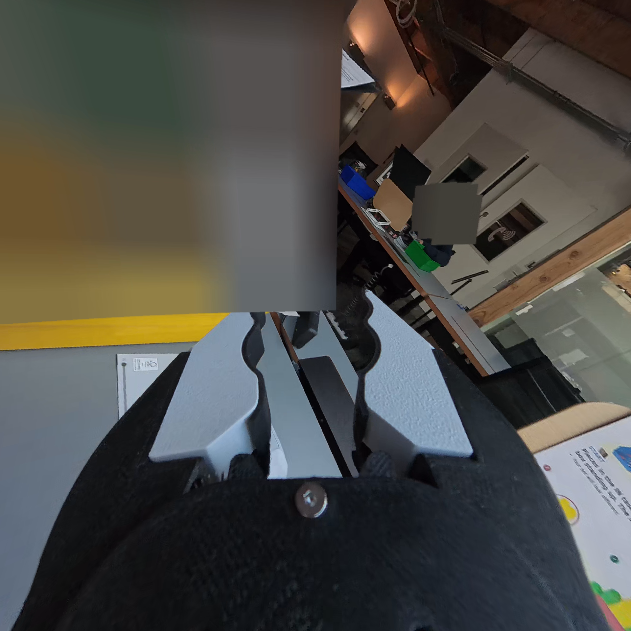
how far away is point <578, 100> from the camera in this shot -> 10.8 feet
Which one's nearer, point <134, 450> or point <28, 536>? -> point <134, 450>
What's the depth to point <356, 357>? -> 6.9 feet
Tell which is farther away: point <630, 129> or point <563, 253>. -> point <630, 129>
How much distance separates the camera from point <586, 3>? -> 9.4 feet
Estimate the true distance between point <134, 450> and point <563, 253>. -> 9.1 feet
